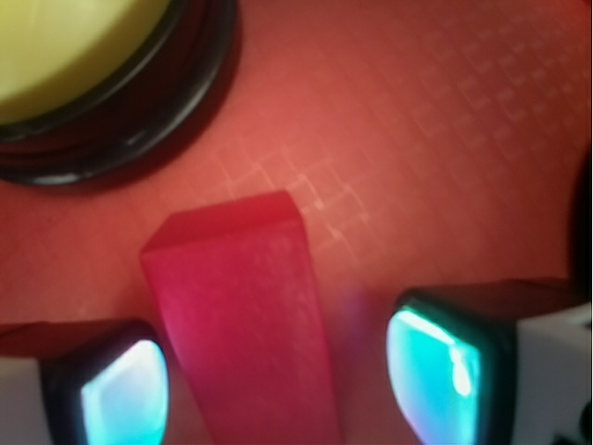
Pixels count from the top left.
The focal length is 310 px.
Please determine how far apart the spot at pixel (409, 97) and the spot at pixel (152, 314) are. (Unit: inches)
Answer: 3.5
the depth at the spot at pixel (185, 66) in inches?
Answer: 2.8
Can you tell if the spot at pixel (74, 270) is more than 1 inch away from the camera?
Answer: Yes.
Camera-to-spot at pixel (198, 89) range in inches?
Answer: 2.9
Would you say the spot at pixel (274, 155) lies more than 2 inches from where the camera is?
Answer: Yes.
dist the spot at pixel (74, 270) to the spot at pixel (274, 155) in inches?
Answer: 2.4
